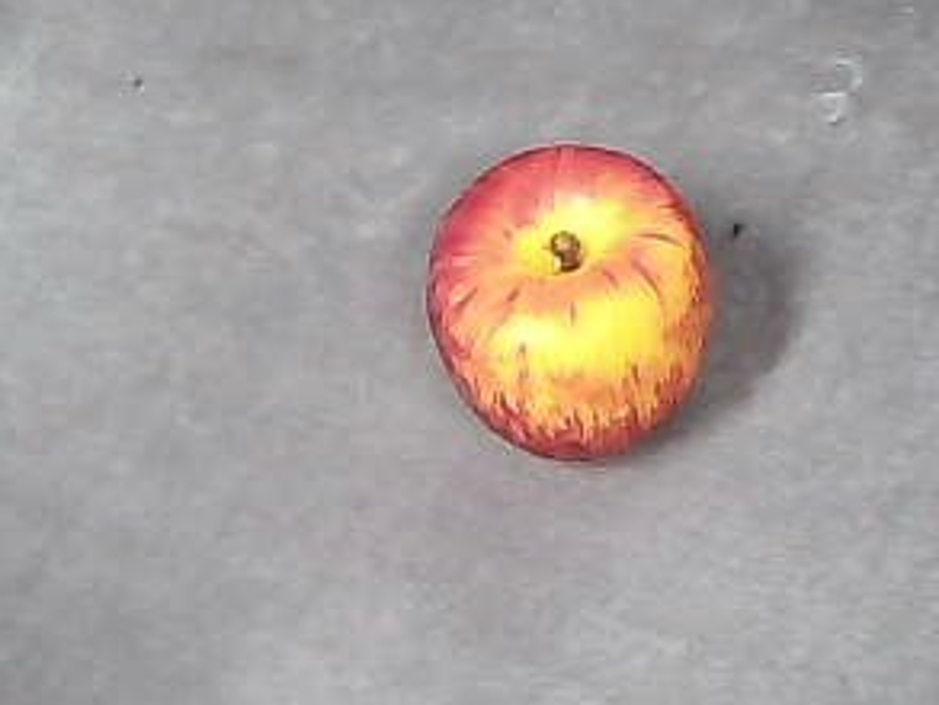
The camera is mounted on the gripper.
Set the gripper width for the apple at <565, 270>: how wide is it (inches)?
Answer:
2.7
